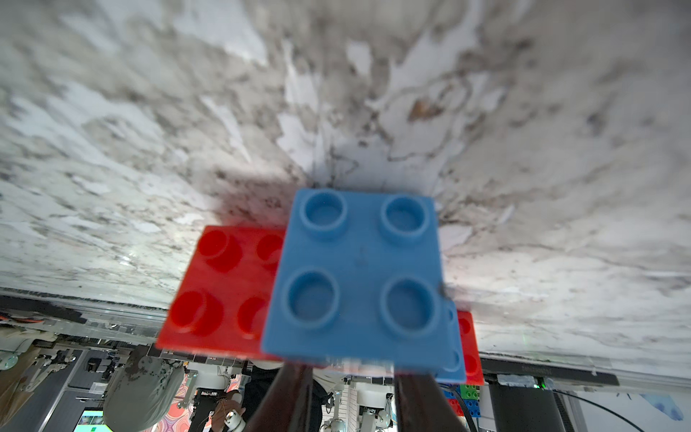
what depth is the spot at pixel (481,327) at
Approximately 6.4 inches.
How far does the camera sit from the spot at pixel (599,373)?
Approximately 10.5 inches.
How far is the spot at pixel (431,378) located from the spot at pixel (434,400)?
Approximately 0.4 inches.
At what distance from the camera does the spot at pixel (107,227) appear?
Approximately 3.6 inches.
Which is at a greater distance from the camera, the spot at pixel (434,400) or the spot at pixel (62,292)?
The spot at pixel (62,292).
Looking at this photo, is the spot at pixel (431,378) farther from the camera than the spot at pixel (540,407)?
No.
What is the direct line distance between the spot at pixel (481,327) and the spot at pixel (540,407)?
Approximately 7.0 inches.
